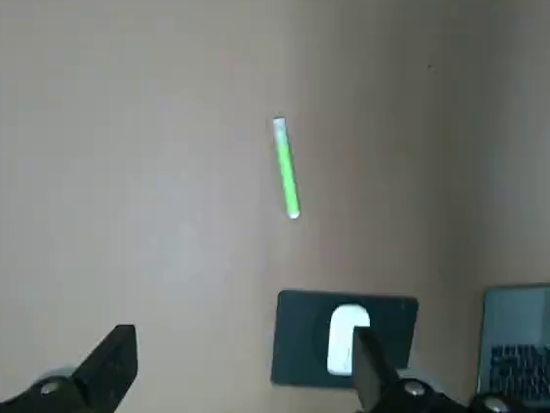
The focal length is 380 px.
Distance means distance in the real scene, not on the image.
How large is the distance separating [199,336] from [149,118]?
32.3 cm

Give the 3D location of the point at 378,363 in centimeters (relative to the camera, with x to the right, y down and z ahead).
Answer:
(3.0, 4.6, 11.0)

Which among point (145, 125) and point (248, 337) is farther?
point (248, 337)

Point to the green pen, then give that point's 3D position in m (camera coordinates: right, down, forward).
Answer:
[288, 168], at (0.017, -0.050, 0.499)

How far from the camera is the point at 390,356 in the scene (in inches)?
22.39

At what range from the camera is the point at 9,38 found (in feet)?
1.519

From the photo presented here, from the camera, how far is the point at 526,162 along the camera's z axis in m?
0.510

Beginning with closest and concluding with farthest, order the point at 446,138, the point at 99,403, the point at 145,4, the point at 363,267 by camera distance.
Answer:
the point at 99,403
the point at 145,4
the point at 446,138
the point at 363,267

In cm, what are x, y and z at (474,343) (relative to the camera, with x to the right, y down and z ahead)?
(30.2, 20.8, 56.8)

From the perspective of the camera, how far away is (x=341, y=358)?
0.559 m

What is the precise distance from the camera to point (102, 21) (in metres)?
0.461

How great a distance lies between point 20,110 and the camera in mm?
482

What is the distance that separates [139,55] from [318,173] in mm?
274

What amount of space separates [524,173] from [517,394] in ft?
1.135

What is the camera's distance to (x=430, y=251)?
53.6 centimetres

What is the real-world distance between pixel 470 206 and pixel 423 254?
90mm

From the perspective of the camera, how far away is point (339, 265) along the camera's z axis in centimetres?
53.8

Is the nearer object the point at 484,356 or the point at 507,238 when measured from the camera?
the point at 507,238
